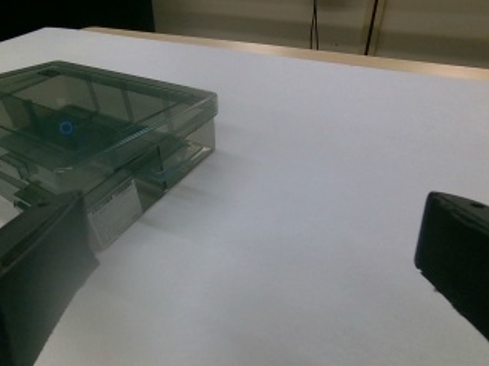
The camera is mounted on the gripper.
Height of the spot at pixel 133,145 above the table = 4.7 cm.
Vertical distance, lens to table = 15.1 cm.
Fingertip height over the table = 7.5 cm.
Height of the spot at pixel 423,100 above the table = 0.0 cm.
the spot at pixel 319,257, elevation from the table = 0.0 cm.
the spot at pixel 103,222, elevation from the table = 2.0 cm.
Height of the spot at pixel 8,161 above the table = 5.1 cm.
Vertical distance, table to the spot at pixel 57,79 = 3.3 cm.
